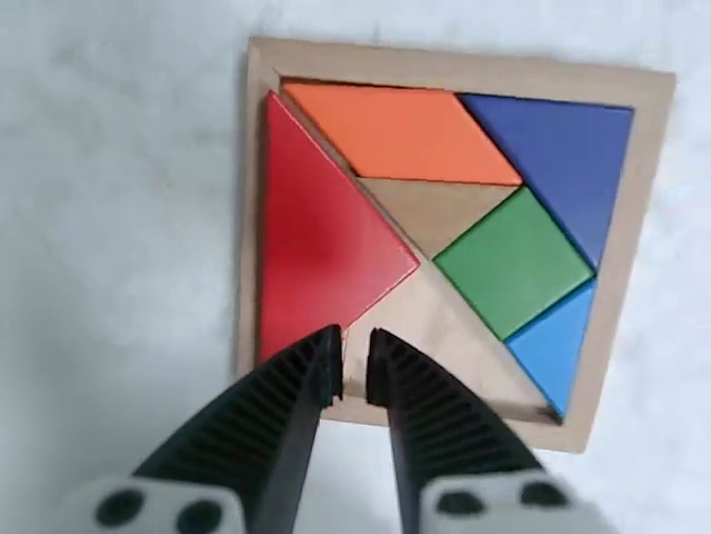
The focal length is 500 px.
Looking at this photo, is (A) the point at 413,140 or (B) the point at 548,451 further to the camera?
(B) the point at 548,451

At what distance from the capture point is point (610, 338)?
6.16 inches

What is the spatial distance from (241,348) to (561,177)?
11.3 cm

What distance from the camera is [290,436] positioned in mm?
95

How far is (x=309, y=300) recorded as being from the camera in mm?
162

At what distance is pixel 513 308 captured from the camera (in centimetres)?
15.6

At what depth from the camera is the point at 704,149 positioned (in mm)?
148

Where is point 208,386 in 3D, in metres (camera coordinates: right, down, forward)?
(-0.052, 0.047, 0.187)

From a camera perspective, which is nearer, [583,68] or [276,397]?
[276,397]

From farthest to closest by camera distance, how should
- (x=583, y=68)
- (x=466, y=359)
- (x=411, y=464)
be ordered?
1. (x=466, y=359)
2. (x=583, y=68)
3. (x=411, y=464)

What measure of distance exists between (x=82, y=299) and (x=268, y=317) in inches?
2.83

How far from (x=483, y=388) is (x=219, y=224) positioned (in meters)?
0.104

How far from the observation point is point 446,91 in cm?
13.9

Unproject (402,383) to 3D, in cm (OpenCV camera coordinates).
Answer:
(1.1, 2.6, 10.6)

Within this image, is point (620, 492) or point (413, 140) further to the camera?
point (620, 492)

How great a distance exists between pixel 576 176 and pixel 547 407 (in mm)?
78

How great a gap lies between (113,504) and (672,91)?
158 mm

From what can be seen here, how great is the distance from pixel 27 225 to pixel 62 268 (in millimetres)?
18

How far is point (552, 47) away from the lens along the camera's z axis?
0.141 m

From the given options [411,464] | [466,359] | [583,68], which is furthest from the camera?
[466,359]

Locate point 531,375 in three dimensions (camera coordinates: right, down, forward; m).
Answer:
(0.058, 0.037, 0.162)

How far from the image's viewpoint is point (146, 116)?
158mm

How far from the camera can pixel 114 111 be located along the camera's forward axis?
0.521 ft
